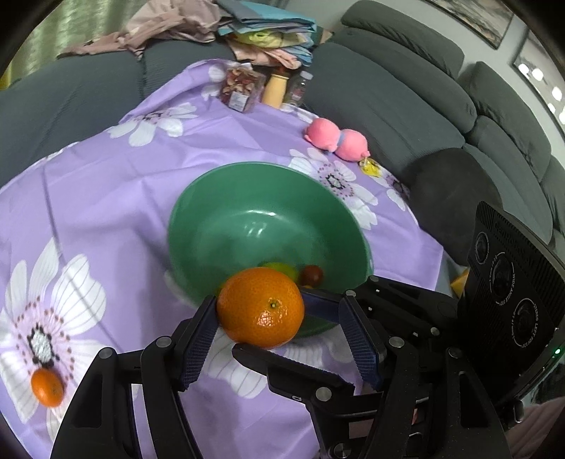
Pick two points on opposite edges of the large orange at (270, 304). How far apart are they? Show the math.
Real size ≈ 4.6 cm
Opposite edges: (217, 315), (302, 299)
Size in pixels = √((302 - 217)² + (315 - 299)²) = 86 px
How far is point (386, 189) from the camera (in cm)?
56.9
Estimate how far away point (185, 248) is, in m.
0.207
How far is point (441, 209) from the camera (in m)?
0.503
